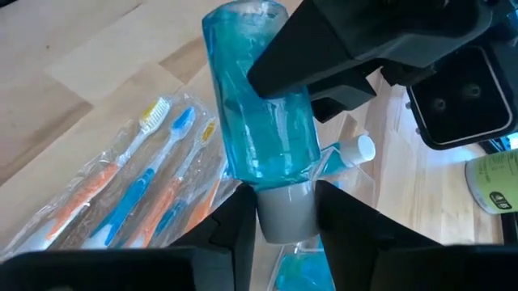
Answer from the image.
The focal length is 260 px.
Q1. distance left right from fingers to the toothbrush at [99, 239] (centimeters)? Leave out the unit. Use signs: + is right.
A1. -11.6

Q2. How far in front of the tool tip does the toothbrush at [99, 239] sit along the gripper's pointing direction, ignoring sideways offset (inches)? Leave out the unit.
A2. 1.6

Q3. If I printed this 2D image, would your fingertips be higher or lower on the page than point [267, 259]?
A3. higher

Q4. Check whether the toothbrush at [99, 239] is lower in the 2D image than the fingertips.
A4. yes

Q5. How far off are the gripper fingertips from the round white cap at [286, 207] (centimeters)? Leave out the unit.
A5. 2.3

